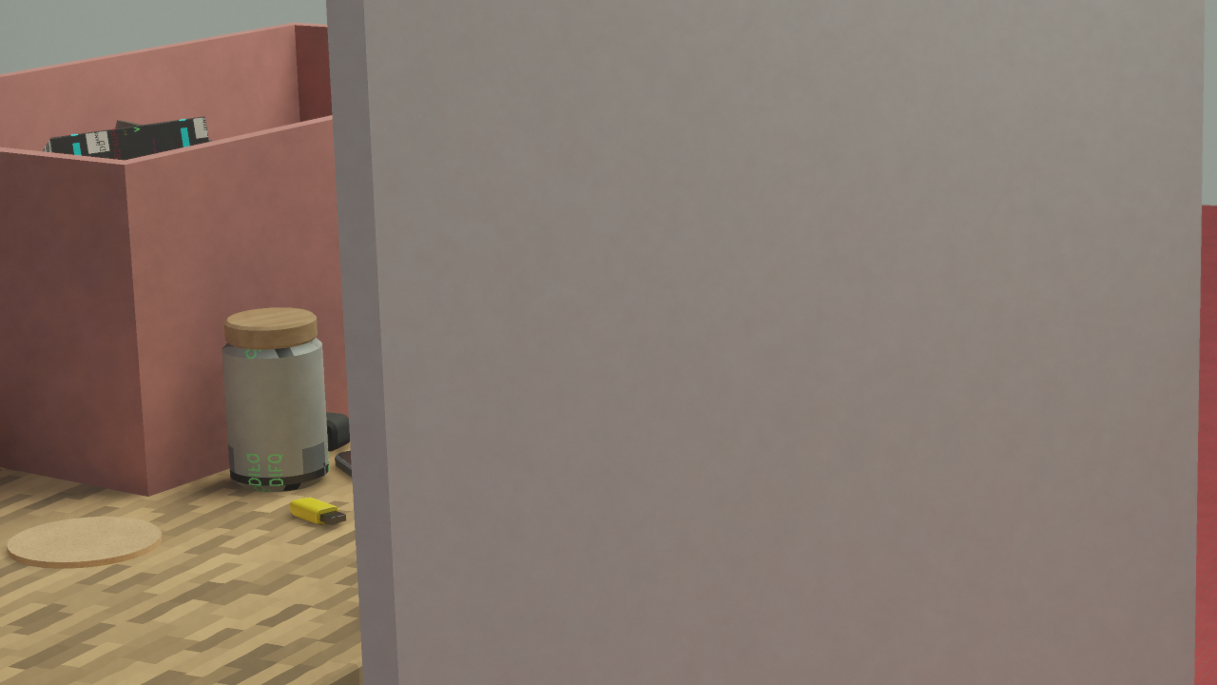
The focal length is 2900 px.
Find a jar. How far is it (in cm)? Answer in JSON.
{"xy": [275, 400], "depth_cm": 187.7}
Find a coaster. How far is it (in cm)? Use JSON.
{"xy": [84, 542], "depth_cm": 178.7}
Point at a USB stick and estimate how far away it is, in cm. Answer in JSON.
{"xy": [317, 511], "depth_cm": 181.7}
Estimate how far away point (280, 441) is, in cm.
188.3
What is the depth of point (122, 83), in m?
2.37
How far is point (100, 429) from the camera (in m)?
1.91
